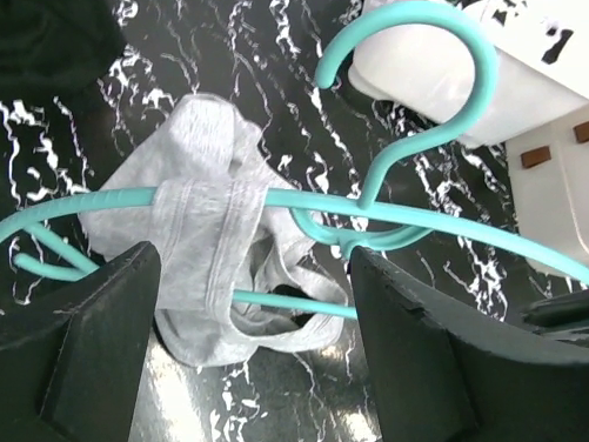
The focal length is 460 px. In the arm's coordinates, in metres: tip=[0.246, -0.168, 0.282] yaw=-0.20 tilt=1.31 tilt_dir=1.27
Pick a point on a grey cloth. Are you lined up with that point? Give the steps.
Grey cloth: at (202, 330)
Spot straight below the gripper: (140, 340)
Offset right in the image: about 0.039 m
Offset up in the image: about 0.004 m
Image right, in the arm's axes = (cos(yaw), sin(yaw)) = (cos(-0.20), sin(-0.20)) = (0.980, -0.199)
Image up, in the arm's axes = (-sin(yaw), cos(yaw)) = (0.199, 0.980)
Move = offset right * image right + offset up * image up = 0.039 * (0.980, -0.199) + 0.004 * (0.199, 0.980) = (0.039, -0.004) m
New position = tip + move = (0.246, -0.168) + (0.039, -0.004) = (0.285, -0.172) m
Length of the move = sqrt(0.039^2 + (-0.004)^2) = 0.039 m
Lined up (within 0.02 m)? 0.039 >= 0.02, so no
